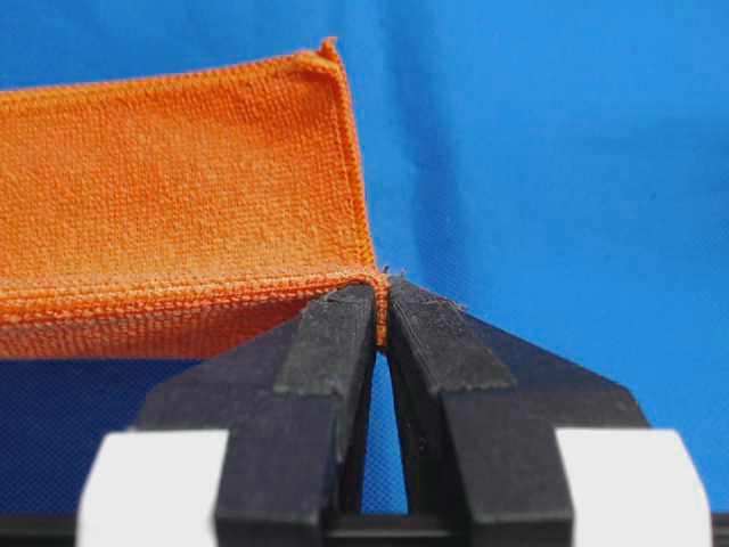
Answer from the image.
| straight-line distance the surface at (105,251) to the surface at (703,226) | 18.3 cm. |
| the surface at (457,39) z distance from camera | 24.9 cm. |
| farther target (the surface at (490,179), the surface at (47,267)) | The surface at (490,179). |
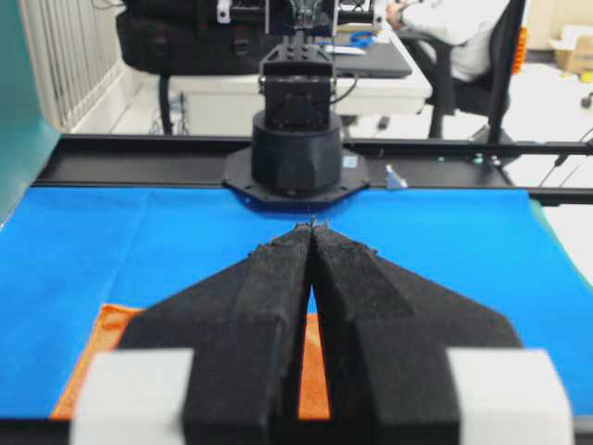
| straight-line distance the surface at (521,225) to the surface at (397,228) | 15.7 cm. |
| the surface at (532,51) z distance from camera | 394.9 cm. |
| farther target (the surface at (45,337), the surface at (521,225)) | The surface at (521,225). |
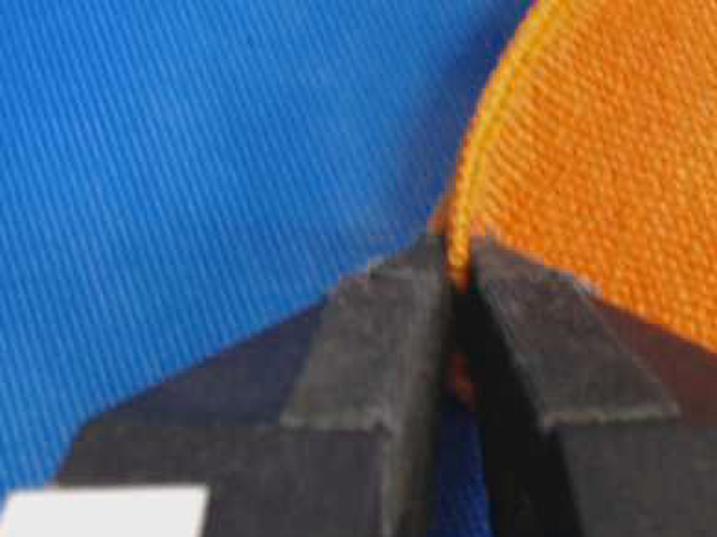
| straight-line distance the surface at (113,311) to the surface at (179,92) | 3.3 cm. |
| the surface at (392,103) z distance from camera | 16.6 cm. |
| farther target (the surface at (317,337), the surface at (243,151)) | The surface at (243,151). |
